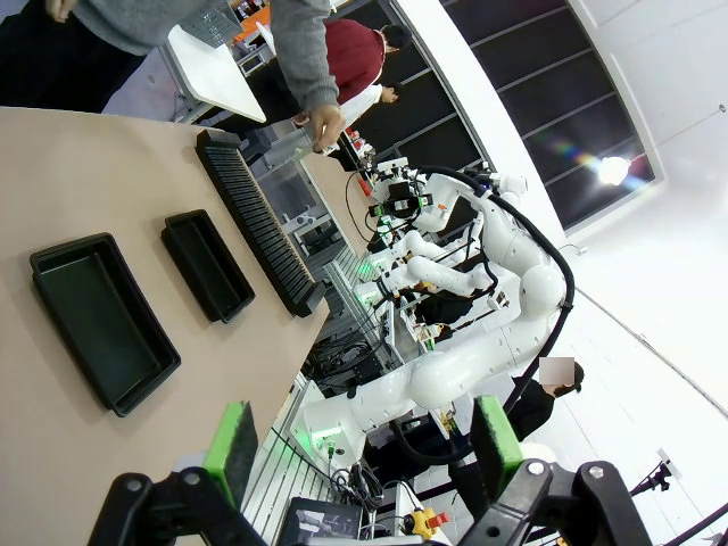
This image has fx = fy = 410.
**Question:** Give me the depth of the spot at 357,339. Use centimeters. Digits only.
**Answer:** 237

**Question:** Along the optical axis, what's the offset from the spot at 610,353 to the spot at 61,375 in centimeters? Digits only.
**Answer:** -275

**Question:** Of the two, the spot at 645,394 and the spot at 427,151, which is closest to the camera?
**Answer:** spot at 645,394

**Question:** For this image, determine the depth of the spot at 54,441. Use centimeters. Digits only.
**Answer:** 28

